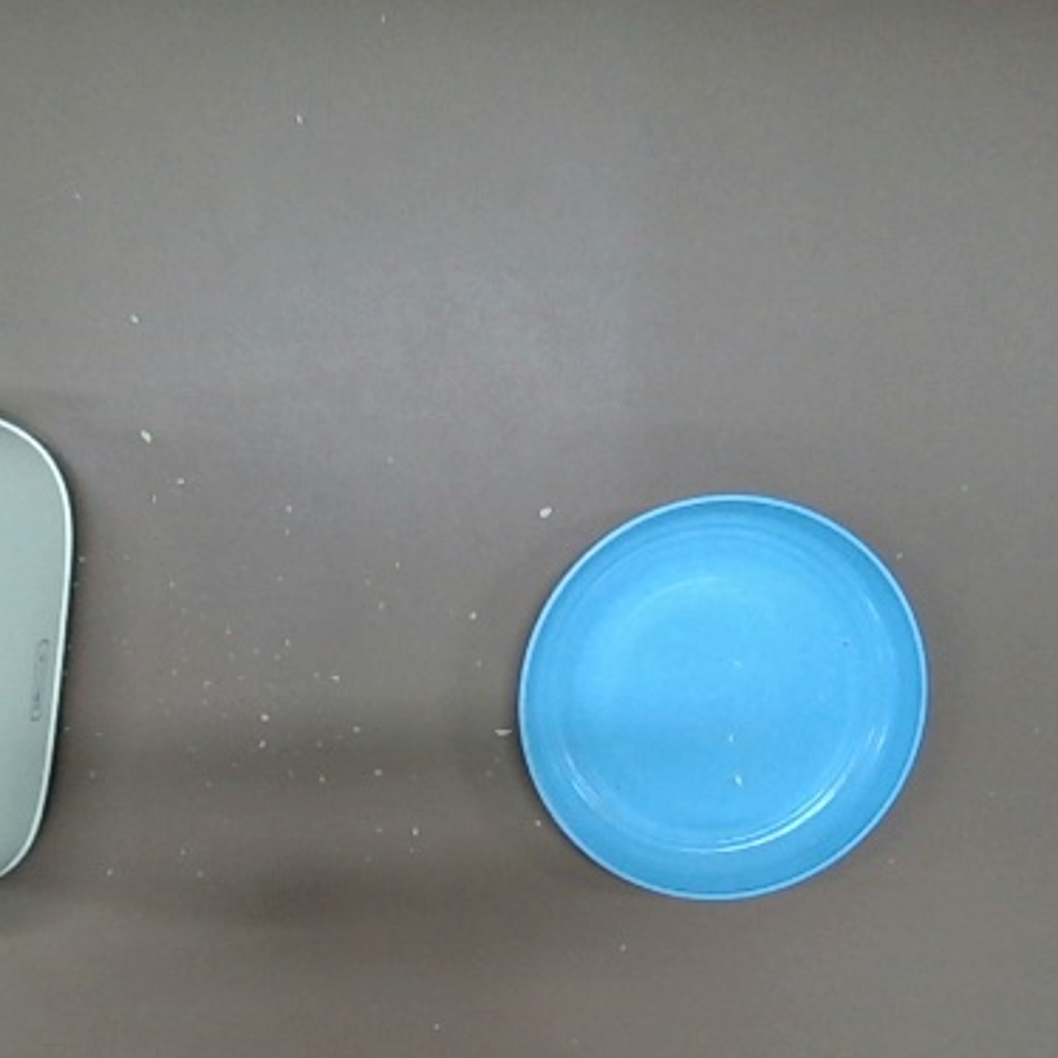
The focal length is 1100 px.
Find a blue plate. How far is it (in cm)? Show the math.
Pixel: (725, 674)
Edges: (521, 697), (926, 697)
Size in the image = 926 − 521 = 405 px
Physical size ≈ 19.7 cm
Distance = focal length × physical size / size in the image = 1100 × 19.7 / 405 = 53.5 cm
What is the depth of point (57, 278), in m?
0.518
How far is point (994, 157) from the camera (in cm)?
51.7
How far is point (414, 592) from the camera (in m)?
0.543
